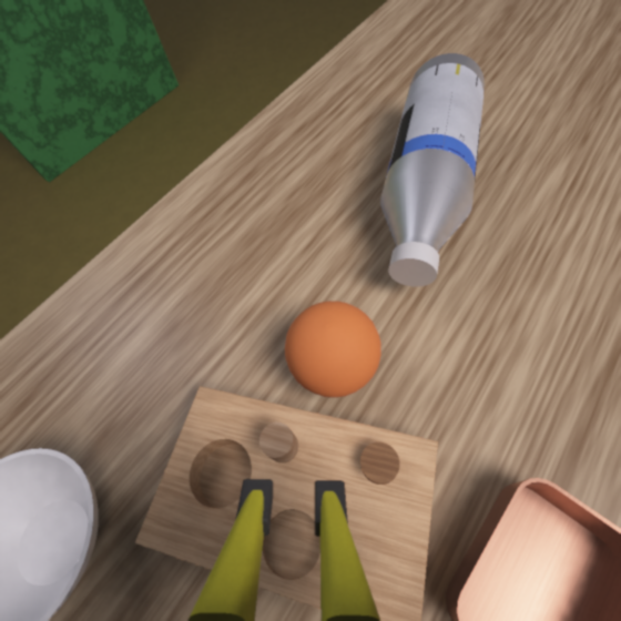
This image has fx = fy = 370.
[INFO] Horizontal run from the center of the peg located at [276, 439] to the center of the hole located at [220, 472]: 36mm
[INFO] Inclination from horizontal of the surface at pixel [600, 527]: 89°
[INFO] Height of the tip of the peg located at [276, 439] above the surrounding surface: 19mm
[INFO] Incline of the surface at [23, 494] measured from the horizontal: 52°
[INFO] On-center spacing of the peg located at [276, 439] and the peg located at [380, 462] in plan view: 52mm
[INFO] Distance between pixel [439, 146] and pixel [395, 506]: 219mm
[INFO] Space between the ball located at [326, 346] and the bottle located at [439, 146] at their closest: 36mm
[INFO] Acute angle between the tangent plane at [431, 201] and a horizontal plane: 27°
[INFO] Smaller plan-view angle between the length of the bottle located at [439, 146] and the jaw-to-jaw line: 75°
